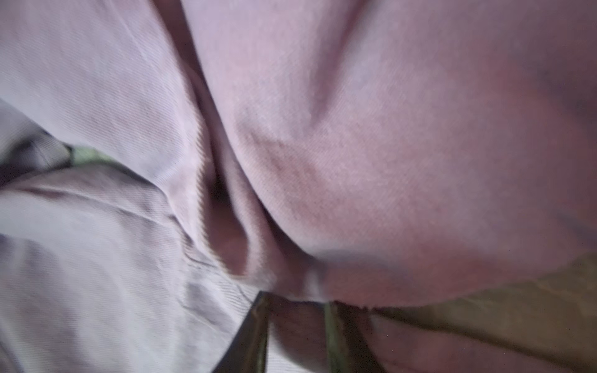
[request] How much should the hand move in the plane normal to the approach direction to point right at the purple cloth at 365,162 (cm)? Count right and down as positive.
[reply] 3.0, -5.6
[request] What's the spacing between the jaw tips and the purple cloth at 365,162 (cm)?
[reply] 6.6
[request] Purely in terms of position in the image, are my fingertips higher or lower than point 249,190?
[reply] lower
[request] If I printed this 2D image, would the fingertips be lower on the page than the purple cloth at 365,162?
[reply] yes
